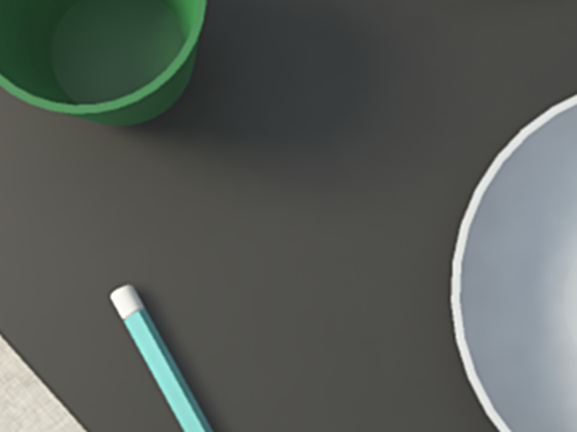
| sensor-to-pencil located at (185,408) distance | 49.4 centimeters |
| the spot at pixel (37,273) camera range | 51.4 centimeters |
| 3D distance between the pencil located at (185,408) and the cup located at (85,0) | 17.8 centimeters |
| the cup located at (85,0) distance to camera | 52.7 centimeters |
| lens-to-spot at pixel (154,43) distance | 52.3 centimeters |
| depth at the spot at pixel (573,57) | 51.9 centimeters |
